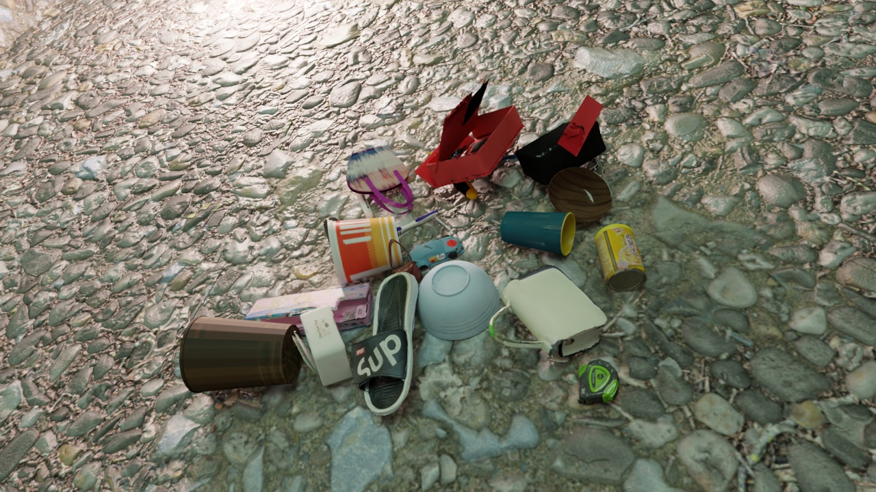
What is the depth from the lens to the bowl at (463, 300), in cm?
108.7
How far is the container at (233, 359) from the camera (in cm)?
107.3
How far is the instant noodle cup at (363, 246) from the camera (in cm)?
117.9
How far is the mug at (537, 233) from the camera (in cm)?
114.1
